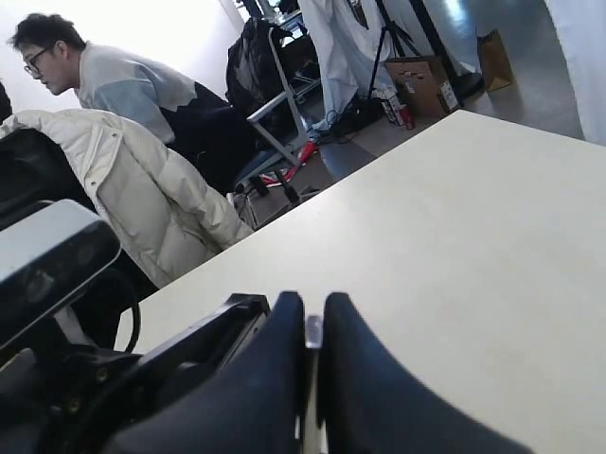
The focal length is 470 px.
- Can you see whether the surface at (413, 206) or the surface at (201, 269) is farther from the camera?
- the surface at (201, 269)
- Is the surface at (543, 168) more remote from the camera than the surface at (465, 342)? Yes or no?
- yes
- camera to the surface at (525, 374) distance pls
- 361 millimeters
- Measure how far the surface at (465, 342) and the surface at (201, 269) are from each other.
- 493 millimeters
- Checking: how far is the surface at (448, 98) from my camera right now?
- 2591 millimeters
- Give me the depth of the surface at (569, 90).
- 2184 millimeters
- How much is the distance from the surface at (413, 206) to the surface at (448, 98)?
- 2151 millimeters
